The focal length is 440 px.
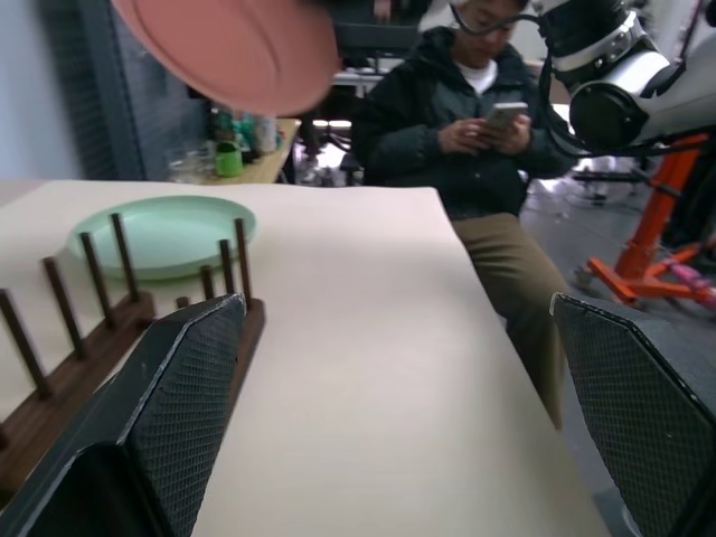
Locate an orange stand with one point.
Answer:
(648, 263)

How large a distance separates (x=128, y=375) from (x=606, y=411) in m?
0.08

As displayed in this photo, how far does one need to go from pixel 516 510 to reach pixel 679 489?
201mm

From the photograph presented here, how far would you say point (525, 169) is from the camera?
1129mm

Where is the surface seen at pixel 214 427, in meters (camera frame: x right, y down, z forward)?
(-0.027, 0.028, 0.081)

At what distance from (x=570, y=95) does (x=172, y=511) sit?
460 millimetres

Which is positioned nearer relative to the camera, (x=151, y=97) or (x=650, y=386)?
(x=650, y=386)

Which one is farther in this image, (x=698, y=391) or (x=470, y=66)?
(x=470, y=66)

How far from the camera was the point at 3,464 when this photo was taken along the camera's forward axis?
0.24 m

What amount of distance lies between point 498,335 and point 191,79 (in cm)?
31.3

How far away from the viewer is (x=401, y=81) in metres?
1.17

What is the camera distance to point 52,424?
26.4 centimetres

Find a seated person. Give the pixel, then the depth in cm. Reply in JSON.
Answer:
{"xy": [481, 124], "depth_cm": 104.9}

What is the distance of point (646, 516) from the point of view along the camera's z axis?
0.228 feet

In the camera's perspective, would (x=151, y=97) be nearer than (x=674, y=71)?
No

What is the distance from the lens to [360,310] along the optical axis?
0.40 m

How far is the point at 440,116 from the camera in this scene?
113.8cm

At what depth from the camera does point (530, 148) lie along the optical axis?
1087 mm

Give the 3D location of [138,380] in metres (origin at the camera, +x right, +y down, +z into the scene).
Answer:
(-0.033, 0.016, 0.064)
